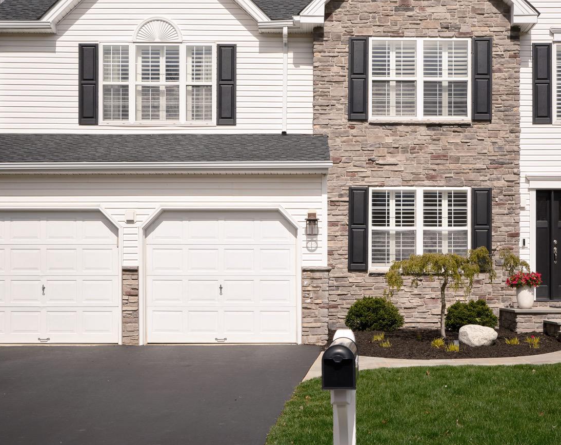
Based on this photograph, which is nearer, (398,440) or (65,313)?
(398,440)

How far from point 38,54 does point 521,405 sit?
12000mm

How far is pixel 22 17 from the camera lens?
1609 cm

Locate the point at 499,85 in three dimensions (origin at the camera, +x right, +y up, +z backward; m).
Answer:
(4.61, 2.86, -15.89)

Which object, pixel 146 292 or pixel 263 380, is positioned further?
pixel 146 292

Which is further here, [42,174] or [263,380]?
[42,174]

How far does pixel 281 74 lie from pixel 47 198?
17.5ft

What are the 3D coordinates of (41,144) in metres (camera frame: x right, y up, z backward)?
(-4.76, 1.56, -15.44)

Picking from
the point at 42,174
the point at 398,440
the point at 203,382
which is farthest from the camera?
the point at 42,174

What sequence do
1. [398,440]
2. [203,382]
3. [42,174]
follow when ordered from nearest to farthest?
[398,440] → [203,382] → [42,174]

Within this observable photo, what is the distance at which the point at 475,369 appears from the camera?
37.3ft

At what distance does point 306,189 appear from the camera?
1452 cm

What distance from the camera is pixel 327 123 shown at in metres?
16.0

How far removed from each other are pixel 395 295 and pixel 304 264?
2.49 metres

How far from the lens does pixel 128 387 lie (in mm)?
10960

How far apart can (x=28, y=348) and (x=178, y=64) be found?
6329mm

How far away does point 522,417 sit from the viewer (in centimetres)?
878

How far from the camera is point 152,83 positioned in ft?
52.7

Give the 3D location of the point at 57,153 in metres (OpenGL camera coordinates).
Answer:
(-4.27, 1.34, -14.87)

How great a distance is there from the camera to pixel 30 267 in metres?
14.8

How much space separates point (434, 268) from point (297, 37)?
5.82 m

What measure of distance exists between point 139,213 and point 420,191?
572 centimetres

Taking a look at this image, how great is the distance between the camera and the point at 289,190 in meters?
14.5
